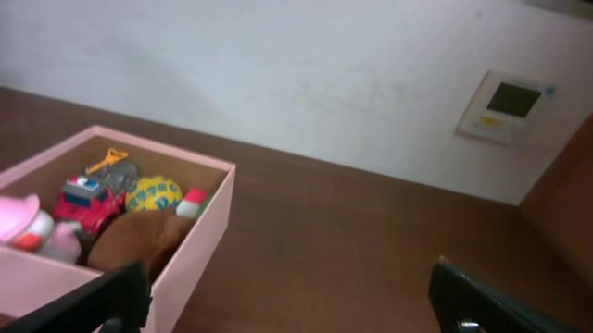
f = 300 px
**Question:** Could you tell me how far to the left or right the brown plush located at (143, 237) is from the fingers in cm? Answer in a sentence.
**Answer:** Seen from the wrist camera, the brown plush located at (143, 237) is offset from the fingertips by 14.4 cm to the left.

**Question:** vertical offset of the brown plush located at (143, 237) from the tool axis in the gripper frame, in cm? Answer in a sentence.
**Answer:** The up/down offset of the brown plush located at (143, 237) from the tool axis, in the end effector's frame, is 10.9 cm down.

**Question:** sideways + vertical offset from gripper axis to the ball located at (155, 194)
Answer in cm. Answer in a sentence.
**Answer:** The sideways and vertical offset from the gripper's axis to the ball located at (155, 194) is 16.4 cm to the left and 10.6 cm down.

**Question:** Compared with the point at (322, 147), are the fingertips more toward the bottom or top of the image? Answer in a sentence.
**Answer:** The fingertips are nearer the bottom of the image than the point at (322, 147).

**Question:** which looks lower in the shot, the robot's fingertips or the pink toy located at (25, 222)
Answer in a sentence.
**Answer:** In the shot, the robot's fingertips appear lower than the pink toy located at (25, 222).

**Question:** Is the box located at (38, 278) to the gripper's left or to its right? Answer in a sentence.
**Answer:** In this image, the box located at (38, 278) sits on the gripper's left.

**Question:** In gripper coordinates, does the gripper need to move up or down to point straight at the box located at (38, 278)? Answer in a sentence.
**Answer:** For pointing at the box located at (38, 278), the required vertical shift in the gripper's frame is down.

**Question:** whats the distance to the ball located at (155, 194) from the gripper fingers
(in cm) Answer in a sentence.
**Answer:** The separation between the fingertips and the ball located at (155, 194) measures 30.4 cm.

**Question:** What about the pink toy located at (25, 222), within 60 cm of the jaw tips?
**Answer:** Yes

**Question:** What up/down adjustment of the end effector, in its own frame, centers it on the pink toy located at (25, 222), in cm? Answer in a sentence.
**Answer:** The up/down move of the end effector in its own frame that lines it up with the pink toy located at (25, 222) is 7.8 cm down.

